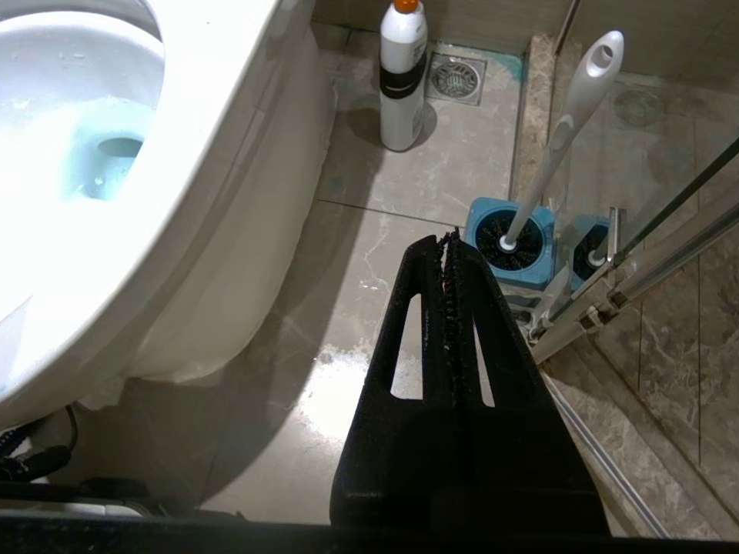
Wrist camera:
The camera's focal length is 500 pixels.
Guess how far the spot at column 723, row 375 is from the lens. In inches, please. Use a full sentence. Seen from the camera, the spot at column 723, row 375 lies at a depth of 25.0 inches.
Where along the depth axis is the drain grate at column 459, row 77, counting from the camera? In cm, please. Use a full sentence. The distance from the camera to the drain grate at column 459, row 77 is 85.0 centimetres.
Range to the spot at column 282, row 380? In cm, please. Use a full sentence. The range from the camera to the spot at column 282, row 380 is 68.0 centimetres.
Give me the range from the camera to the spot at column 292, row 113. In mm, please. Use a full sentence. Along the camera's viewing axis, the spot at column 292, row 113 is 615 millimetres out.
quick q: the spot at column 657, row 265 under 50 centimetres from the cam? yes
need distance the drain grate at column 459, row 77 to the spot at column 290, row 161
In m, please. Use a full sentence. A straight line from the drain grate at column 459, row 77 to the spot at column 290, row 161 would be 0.381 metres long.
